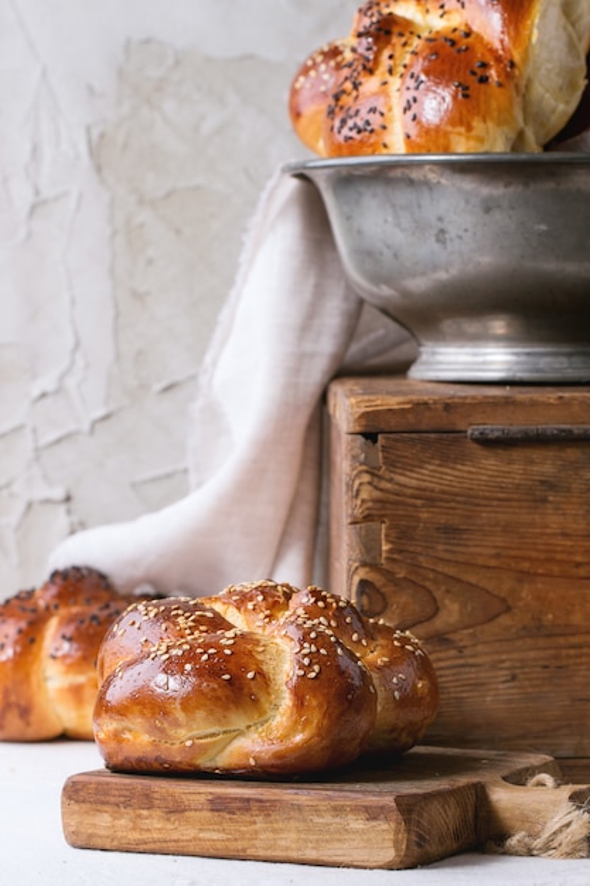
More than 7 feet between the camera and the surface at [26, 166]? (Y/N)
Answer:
N
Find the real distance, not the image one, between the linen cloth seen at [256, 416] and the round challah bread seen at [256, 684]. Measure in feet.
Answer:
1.3 feet
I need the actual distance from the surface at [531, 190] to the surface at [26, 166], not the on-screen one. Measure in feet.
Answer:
1.9 feet
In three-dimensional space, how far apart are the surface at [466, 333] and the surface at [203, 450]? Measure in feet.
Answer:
1.0 feet
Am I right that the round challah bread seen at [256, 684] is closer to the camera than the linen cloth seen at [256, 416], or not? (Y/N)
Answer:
Y
